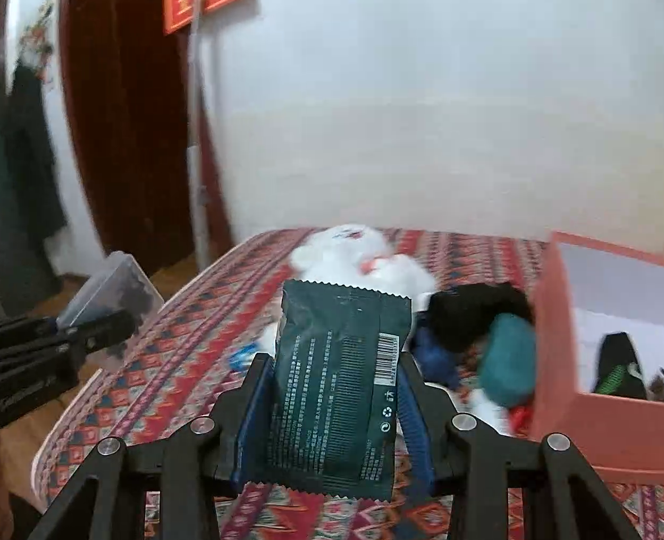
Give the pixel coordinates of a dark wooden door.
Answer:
(128,131)

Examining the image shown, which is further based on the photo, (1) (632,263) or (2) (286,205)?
(2) (286,205)

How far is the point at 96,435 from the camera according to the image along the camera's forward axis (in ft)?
1.12

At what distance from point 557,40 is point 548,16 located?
57mm

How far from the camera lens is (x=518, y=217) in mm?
820

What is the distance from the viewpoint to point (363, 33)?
29.40 inches

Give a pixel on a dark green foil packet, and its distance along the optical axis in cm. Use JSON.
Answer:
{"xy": [341, 387], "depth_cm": 9.4}

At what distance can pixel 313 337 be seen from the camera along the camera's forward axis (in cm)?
9.9

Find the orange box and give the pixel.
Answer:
(649, 413)

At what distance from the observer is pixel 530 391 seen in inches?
12.61

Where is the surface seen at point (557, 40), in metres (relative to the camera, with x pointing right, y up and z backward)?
(0.465, 0.495, -0.610)

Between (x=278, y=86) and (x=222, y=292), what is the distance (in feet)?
1.83

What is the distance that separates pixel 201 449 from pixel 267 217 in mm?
1009

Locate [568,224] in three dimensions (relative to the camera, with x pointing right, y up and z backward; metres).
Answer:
(0.548, 0.112, -0.781)

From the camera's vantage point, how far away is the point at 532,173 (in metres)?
0.77

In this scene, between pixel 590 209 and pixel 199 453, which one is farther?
pixel 590 209

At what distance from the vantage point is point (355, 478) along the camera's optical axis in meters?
0.09

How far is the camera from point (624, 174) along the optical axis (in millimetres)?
676

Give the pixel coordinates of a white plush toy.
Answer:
(365, 254)

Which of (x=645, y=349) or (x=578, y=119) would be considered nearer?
(x=645, y=349)

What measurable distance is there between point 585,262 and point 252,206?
0.85 metres
